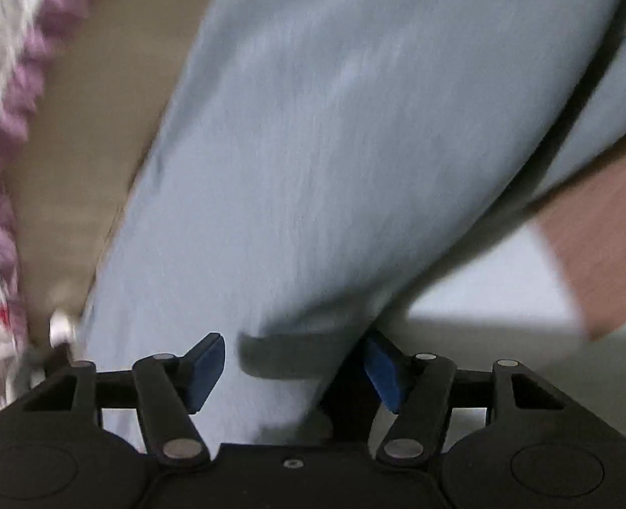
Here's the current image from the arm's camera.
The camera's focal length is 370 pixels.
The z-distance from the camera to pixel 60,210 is 45 centimetres.
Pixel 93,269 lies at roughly 61 centimetres from the camera.
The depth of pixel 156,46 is 30 centimetres.
